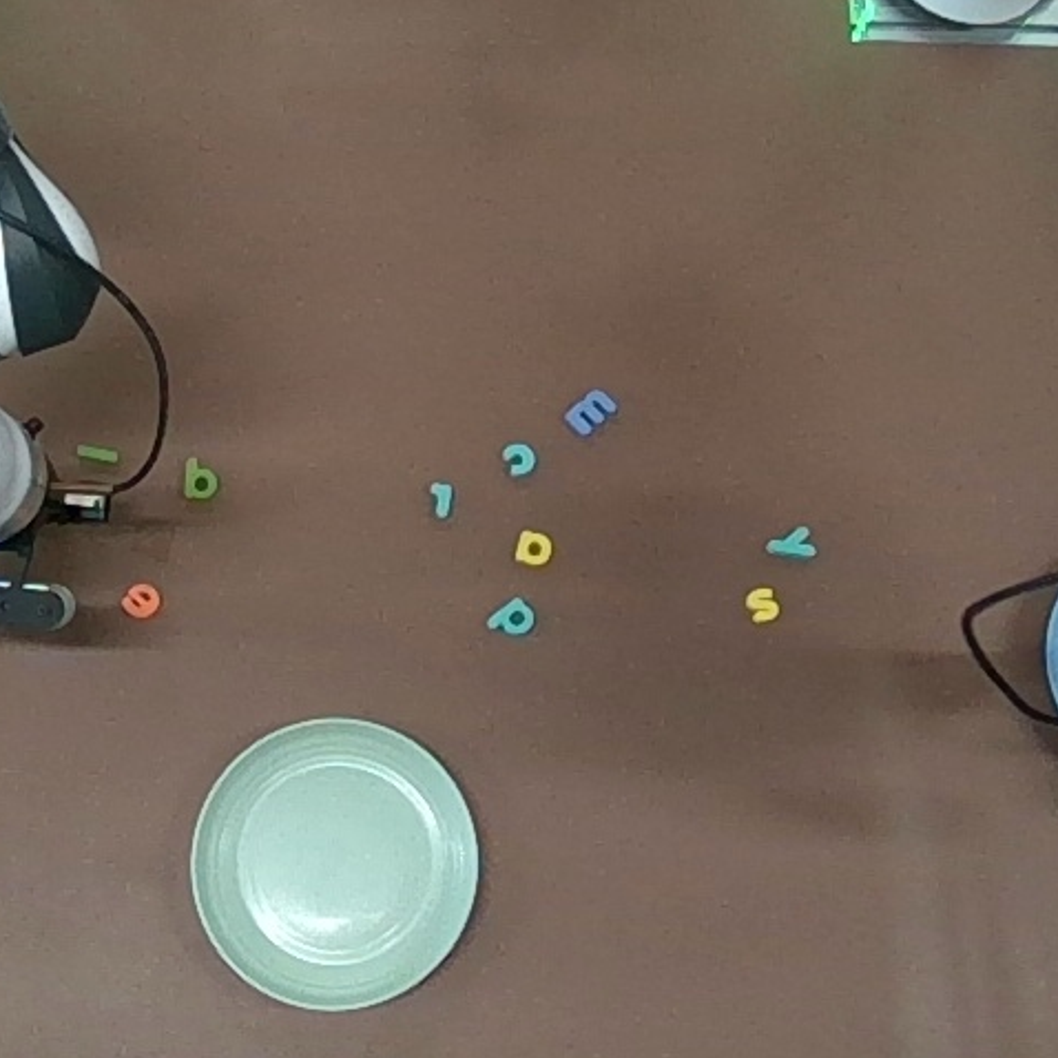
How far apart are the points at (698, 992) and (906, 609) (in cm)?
32.5
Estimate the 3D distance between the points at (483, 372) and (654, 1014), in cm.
49.9
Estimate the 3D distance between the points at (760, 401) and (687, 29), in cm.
35.6
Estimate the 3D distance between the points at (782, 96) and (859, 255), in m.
0.163
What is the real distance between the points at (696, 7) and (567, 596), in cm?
55.1
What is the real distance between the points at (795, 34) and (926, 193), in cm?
18.5
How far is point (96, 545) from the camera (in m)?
1.110
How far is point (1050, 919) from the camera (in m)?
1.020
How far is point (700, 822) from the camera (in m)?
1.041
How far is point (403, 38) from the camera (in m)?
1.244
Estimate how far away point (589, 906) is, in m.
1.021
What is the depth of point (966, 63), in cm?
124.6
